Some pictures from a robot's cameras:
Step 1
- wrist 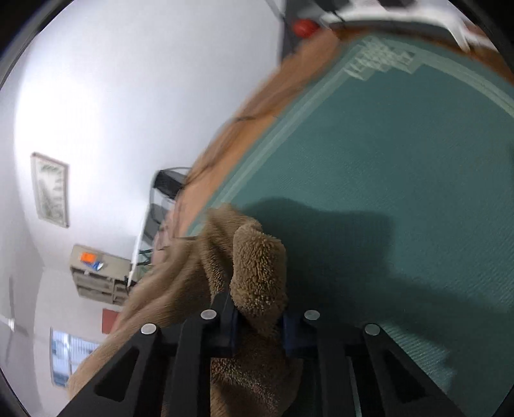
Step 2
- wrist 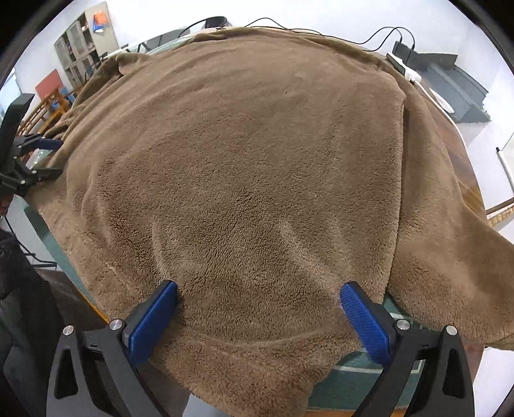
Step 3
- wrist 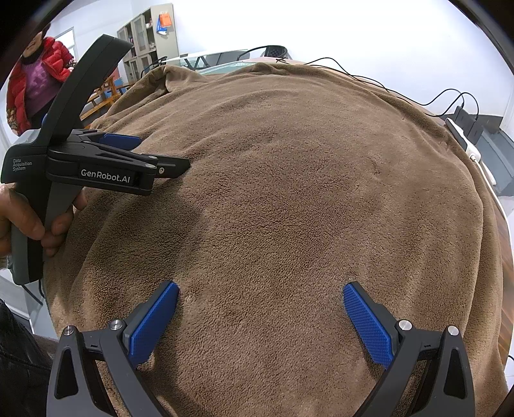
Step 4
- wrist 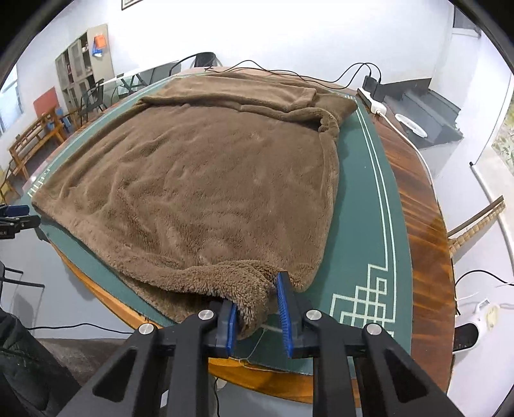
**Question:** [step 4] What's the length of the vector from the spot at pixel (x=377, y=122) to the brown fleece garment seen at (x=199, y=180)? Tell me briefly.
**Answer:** 50.1 centimetres or so.

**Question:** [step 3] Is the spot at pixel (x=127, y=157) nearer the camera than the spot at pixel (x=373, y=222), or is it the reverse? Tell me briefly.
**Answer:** Going with the spot at pixel (x=127, y=157).

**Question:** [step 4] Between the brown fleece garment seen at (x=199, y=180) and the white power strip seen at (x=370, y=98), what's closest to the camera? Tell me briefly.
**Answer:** The brown fleece garment, by the look of it.

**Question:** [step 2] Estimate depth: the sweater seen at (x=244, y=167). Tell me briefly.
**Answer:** 14.7 centimetres.

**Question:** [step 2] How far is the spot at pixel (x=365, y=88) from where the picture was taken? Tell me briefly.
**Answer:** Approximately 18.8 centimetres.

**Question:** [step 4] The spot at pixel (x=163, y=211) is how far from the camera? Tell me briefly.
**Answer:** 18.7 centimetres or so.

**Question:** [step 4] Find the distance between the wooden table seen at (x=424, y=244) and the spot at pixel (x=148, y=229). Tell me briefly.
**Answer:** Roughly 33.6 centimetres.

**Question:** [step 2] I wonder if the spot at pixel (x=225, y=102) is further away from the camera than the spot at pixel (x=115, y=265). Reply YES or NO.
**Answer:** YES.

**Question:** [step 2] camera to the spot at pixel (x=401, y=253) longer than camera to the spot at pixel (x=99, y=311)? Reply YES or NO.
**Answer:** YES.

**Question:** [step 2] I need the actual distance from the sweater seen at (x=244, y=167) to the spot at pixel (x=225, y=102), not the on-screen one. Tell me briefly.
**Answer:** Estimated: 10.0 centimetres.

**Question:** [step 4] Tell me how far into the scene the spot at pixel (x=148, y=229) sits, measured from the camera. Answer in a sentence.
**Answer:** I'd estimate 17.4 centimetres.

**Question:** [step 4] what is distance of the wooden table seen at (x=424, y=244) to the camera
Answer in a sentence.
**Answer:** The wooden table seen at (x=424, y=244) sits about 20.1 centimetres away.

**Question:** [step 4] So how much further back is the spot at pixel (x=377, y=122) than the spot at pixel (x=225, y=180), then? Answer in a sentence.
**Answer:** The gap is 20.3 centimetres.

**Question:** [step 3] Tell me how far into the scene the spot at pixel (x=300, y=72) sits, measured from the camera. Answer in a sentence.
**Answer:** It's roughly 34.8 centimetres from the lens.

